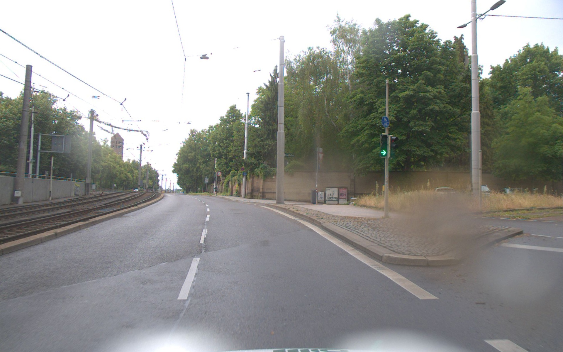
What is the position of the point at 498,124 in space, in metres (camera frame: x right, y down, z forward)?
(23.39, -5.09, 52.26)

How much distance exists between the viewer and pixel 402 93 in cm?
3646

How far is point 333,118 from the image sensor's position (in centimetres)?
4687

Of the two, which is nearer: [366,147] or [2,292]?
[2,292]

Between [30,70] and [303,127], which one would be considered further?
[303,127]

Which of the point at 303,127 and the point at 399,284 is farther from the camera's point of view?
the point at 303,127

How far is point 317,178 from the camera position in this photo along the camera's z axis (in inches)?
1780

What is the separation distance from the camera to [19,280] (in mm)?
6913

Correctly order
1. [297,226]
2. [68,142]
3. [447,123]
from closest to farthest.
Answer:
[297,226], [447,123], [68,142]

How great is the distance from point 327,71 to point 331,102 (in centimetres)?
283

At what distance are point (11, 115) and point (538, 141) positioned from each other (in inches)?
2373

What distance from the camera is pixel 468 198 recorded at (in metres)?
21.2

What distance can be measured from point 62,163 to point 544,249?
80509mm

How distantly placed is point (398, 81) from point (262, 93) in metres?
21.0

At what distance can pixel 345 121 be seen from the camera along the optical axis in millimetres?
42728

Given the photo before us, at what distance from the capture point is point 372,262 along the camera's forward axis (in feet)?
27.0

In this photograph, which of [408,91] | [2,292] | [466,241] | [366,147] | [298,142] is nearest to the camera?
[2,292]

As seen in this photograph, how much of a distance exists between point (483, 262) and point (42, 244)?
29.1 feet

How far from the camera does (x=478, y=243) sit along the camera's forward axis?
9487mm

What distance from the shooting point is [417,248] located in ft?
28.5

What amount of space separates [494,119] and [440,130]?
1767cm

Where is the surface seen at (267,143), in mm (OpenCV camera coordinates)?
(-1858, -2831, 46859)

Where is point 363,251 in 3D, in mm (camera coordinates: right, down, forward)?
(1529, 1484, 9391)
